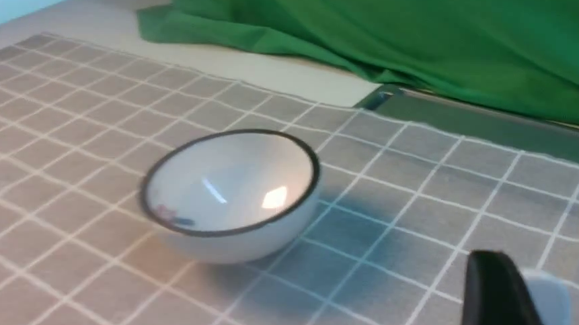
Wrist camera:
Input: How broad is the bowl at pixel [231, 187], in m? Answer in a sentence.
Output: The bowl at pixel [231, 187] has a width of 0.105 m.
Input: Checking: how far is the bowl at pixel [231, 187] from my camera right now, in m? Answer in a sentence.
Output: From where the picture was taken, the bowl at pixel [231, 187] is about 0.414 m away.
